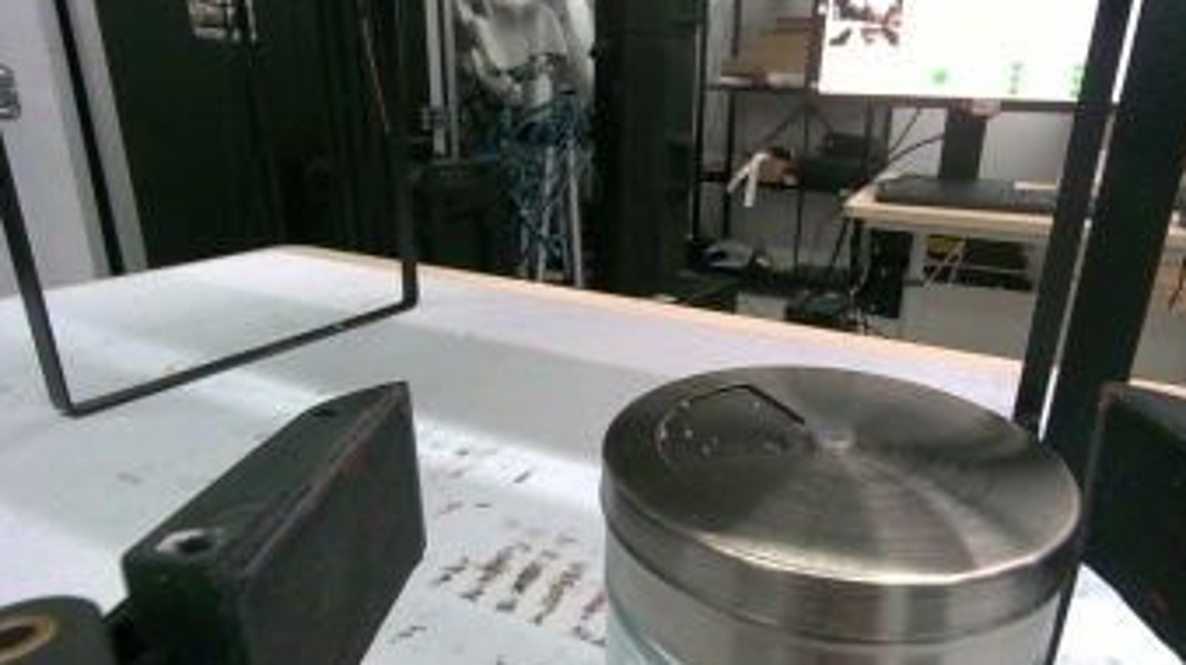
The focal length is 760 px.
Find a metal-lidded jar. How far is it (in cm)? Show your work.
Pixel: (841, 516)
Endpoints: (606, 581), (1068, 581)
Size in the image = 1068 − 606 = 462 px
Physical size ≈ 4.3 cm
Distance = focal length × physical size / size in the image = 760 × 4.3 / 462 = 7.1 cm
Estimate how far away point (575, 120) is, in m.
2.41
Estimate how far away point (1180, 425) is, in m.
0.08
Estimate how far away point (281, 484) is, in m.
0.07
